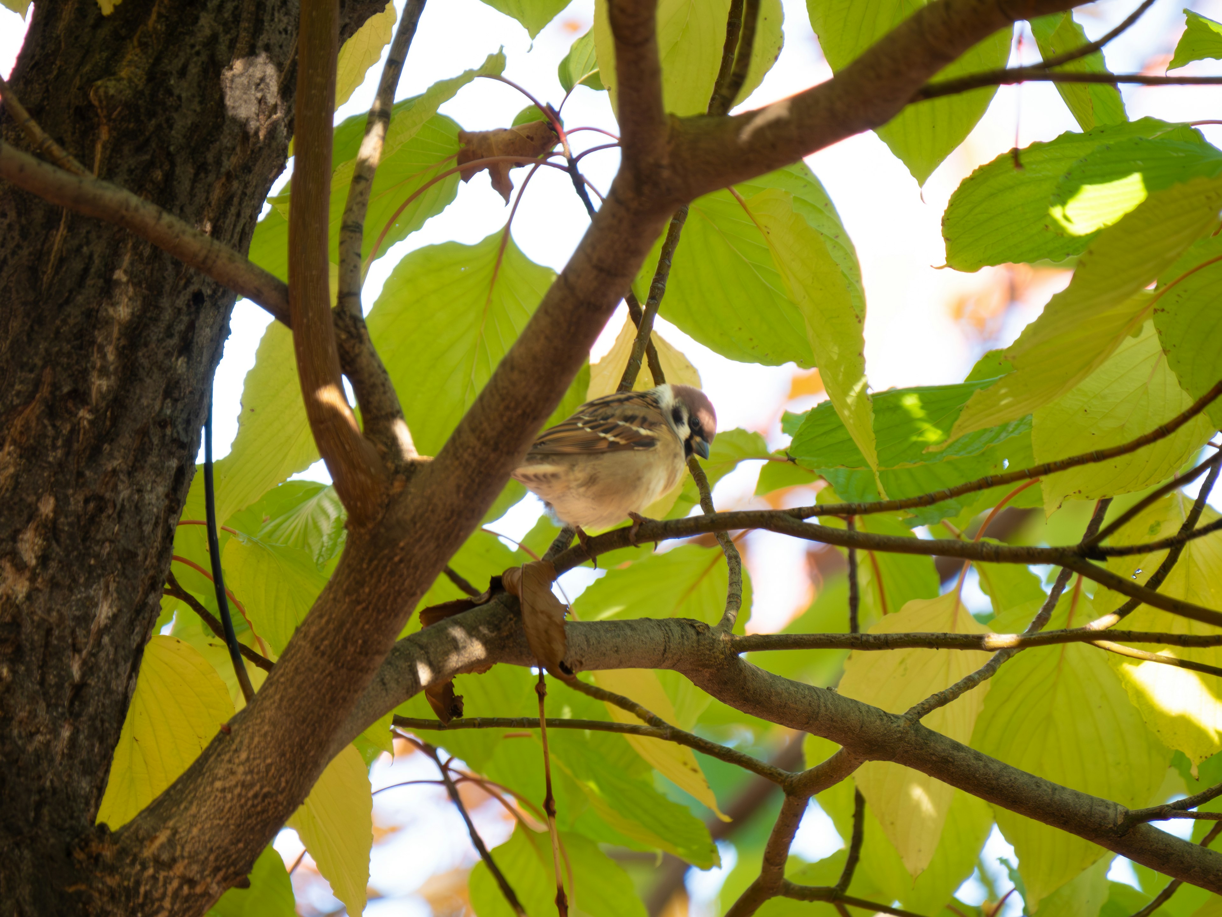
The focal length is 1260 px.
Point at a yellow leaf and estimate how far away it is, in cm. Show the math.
Position in the image: (901, 691)
Endpoints: (913, 877), (925, 600)
Size in pixels = √((925 - 913)² + (877 - 600)²) = 277 px
True size ≈ 11.4 cm
Depth = focal length × true size / size in pixels = 1260 × 11.4 / 277 = 51.9 cm
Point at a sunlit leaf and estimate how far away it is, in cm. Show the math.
Position in the image: (1064, 741)
Endpoints: (1067, 589), (1069, 878)
Size in pixels = √((1069 - 1067)² + (878 - 589)²) = 289 px
True size ≈ 11.7 cm
Depth = focal length × true size / size in pixels = 1260 × 11.7 / 289 = 51.0 cm
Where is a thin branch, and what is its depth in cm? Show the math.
Position in the image: (1007, 654)
Endpoints: (919, 720), (1110, 498)
Size in pixels = √((1110 - 919)² + (720 - 498)²) = 293 px
True size ≈ 10.8 cm
Depth = focal length × true size / size in pixels = 1260 × 10.8 / 293 = 46.4 cm
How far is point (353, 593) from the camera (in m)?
0.338
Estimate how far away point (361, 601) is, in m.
0.338
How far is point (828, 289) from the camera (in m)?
0.388
